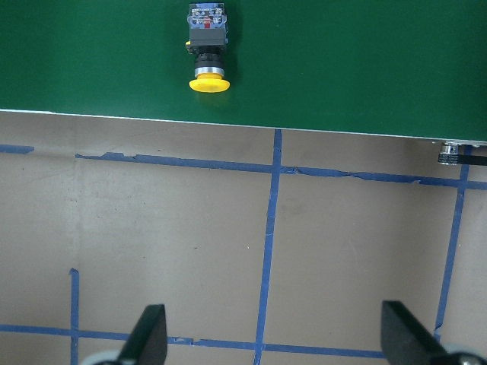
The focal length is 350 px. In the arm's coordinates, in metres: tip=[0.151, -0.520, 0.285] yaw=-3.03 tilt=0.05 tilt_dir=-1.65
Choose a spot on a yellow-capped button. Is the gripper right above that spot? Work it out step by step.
Yellow-capped button: at (207, 83)
Where the gripper would land: (253, 213)
Error right in the picture ≈ -0.043 m
Error up in the picture ≈ 0.142 m
Picture right, in the arm's axes = (cos(yaw), sin(yaw)) = (cos(-3.03), sin(-3.03)) = (-0.994, -0.111)
Picture up, in the arm's axes = (-sin(yaw), cos(yaw)) = (0.111, -0.994)
Move = error right × picture right + error up × picture up = -0.043 × (-0.994, -0.111) + 0.142 × (0.111, -0.994) = (0.059, -0.136) m
Target = tip + move = (0.151, -0.520) + (0.059, -0.136) = (0.210, -0.656) m
Length of the move = √(0.059² + (-0.136)²) = 0.148 m
Lined up (within 0.02 m)? 0.148 ≥ 0.02, so no
